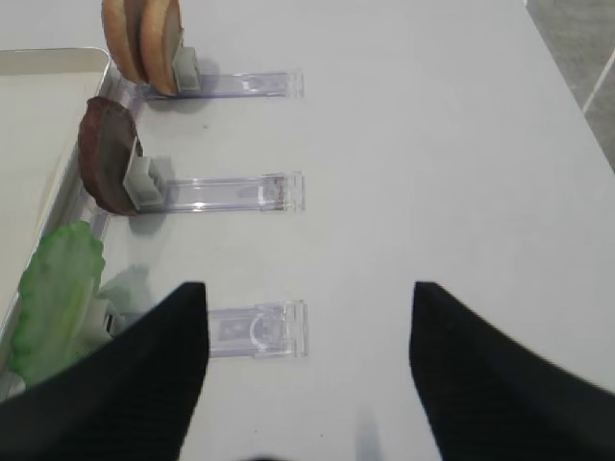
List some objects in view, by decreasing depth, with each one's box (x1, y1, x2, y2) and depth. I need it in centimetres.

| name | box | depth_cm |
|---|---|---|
| white tray | [0, 48, 111, 370] | 50.0 |
| clear plastic rail | [138, 70, 304, 100] | 49.7 |
| toy bread slice | [140, 0, 183, 95] | 41.5 |
| clear plastic rail | [138, 172, 305, 214] | 40.9 |
| toy bread slice | [102, 0, 148, 83] | 40.6 |
| toy bread slice | [78, 97, 137, 215] | 34.3 |
| clear plastic rail | [123, 301, 308, 358] | 33.4 |

